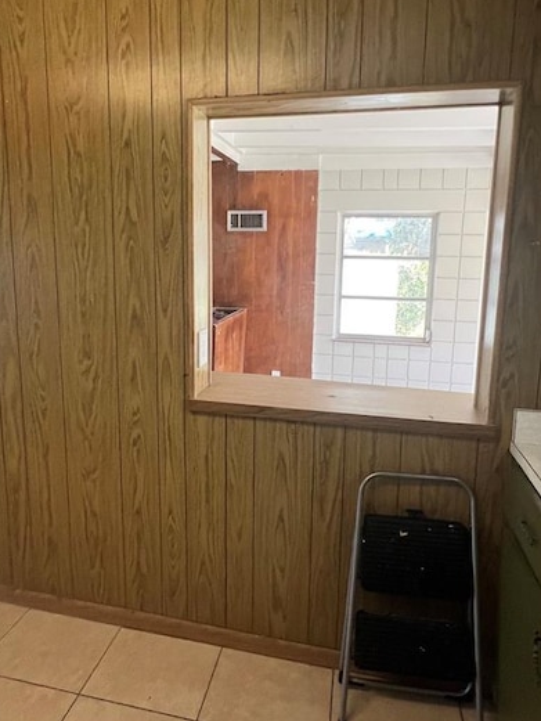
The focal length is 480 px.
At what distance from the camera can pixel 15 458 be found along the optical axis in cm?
191

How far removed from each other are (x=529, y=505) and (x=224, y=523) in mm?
979

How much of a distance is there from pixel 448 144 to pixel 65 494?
398cm

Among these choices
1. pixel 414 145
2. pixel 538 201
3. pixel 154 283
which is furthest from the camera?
pixel 414 145

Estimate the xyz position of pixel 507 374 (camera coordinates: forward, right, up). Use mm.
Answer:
(1455, 702, -30)

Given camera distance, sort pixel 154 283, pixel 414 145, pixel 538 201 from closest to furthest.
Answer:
pixel 538 201 → pixel 154 283 → pixel 414 145

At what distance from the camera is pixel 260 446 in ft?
5.50

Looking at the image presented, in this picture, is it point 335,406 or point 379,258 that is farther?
point 379,258

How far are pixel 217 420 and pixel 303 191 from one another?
3.47 m

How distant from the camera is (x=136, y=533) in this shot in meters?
1.86

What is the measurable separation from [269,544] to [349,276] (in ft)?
11.2

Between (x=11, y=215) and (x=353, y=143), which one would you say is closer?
(x=11, y=215)

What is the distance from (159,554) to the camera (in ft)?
6.08

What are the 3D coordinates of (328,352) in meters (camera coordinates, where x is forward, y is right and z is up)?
(4.90, 0.58, 0.12)

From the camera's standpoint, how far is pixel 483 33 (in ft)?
4.12

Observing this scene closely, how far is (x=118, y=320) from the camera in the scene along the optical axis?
1676mm

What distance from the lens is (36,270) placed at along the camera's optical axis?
1702mm

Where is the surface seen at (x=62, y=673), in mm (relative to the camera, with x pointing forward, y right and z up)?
(1728, -716, -1057)

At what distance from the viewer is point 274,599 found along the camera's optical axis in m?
1.79

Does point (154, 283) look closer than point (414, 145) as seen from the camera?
Yes

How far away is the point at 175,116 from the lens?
1.47 metres

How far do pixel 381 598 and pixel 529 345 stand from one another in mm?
972

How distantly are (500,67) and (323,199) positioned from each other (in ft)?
11.1
